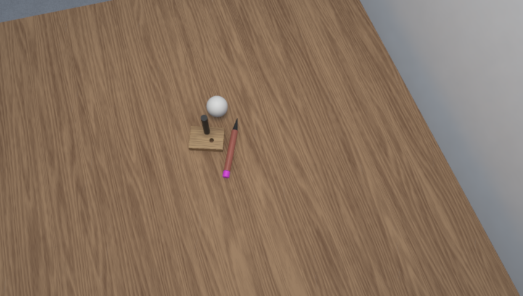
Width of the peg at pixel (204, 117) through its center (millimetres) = 12
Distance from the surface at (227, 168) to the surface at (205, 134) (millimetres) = 84
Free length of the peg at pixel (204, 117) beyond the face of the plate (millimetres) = 66
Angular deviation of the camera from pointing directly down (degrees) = 21
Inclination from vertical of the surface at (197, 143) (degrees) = 90
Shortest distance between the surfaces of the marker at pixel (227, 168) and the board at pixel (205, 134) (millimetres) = 9
